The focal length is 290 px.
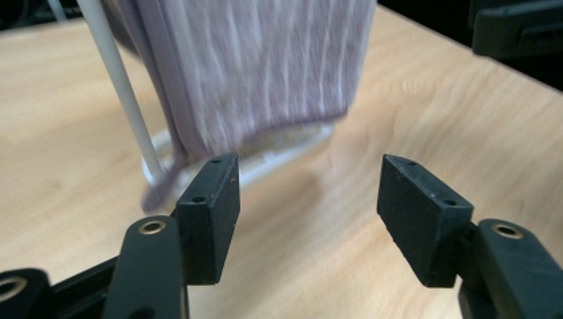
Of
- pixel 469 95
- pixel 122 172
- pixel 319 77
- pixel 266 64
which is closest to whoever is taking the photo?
pixel 266 64

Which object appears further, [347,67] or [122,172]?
[122,172]

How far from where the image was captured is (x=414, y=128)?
283 millimetres

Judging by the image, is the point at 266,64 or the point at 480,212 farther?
the point at 480,212

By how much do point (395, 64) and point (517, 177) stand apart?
184 millimetres

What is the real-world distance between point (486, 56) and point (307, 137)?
0.421ft

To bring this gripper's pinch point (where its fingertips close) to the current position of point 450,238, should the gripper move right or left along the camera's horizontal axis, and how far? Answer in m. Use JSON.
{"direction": "right", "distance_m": 0.030}

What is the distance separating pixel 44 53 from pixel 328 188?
0.325 metres

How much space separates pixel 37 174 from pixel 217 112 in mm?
160

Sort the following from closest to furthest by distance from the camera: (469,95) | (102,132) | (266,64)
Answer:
(266,64), (102,132), (469,95)

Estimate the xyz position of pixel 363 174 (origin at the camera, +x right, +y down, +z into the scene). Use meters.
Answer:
(0.068, 0.013, 0.237)

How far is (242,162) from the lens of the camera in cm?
21.4

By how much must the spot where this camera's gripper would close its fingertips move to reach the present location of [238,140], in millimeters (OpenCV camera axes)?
(-34, -17, 46)

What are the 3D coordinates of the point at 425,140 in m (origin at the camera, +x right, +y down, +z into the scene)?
(0.138, -0.018, 0.273)

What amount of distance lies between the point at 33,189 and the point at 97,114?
80mm

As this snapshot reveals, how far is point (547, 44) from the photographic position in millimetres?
138

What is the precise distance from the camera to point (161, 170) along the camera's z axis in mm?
179

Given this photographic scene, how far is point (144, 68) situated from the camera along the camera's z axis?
301 millimetres

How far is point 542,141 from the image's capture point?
0.954ft

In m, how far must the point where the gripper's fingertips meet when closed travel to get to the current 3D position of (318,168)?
0.126

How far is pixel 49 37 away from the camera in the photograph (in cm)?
32.1

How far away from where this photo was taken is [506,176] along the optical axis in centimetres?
25.3

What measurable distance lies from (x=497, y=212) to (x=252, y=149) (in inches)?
7.88

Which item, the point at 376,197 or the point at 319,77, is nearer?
the point at 319,77

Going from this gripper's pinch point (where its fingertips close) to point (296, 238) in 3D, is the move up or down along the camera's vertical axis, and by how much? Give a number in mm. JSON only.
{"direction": "down", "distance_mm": 47}

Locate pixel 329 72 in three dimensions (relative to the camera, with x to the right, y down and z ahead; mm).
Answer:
(30, -52, 171)

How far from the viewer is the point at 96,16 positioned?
0.107m
